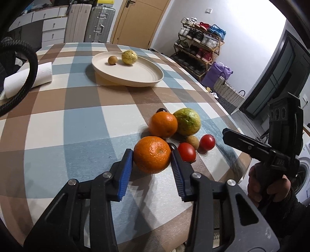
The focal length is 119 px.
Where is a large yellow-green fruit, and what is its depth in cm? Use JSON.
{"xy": [187, 121], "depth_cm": 19.9}
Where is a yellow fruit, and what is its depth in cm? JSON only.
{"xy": [129, 57], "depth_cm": 33.8}
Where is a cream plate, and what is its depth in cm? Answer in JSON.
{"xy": [135, 75], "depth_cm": 32.9}
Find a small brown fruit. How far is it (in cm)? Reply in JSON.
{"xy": [112, 59], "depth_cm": 31.5}
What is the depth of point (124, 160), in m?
0.09
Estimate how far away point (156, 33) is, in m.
2.36
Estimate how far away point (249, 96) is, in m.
1.88
